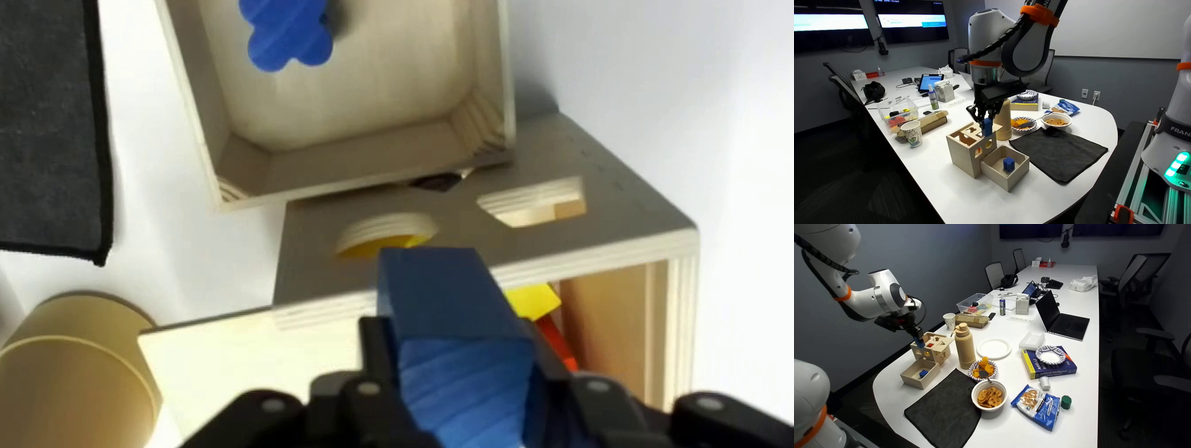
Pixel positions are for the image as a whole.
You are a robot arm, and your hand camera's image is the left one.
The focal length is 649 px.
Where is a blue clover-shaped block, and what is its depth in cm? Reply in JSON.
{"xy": [286, 22], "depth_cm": 26.4}
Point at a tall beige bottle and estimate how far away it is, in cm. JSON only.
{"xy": [8, 444], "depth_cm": 27.6}
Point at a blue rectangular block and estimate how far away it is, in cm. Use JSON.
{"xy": [442, 288], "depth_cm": 16.6}
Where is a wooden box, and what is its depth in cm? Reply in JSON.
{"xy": [623, 212], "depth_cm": 22.1}
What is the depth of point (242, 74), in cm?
31.7
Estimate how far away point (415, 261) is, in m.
0.182
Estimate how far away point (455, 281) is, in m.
0.170
